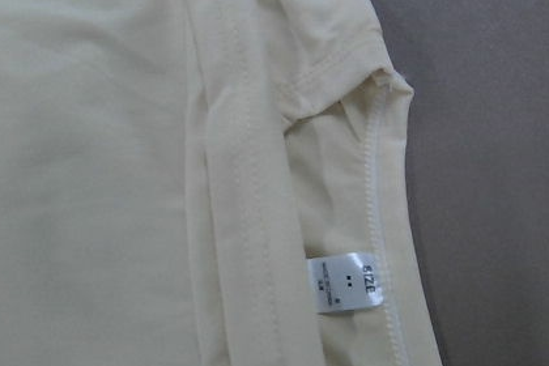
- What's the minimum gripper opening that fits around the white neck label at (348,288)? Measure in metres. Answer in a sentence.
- A grasp on the white neck label at (348,288) requires a jaw opening of about 0.023 metres.
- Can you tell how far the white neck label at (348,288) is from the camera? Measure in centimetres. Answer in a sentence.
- The estimated depth of the white neck label at (348,288) from the camera is 22.3 centimetres.
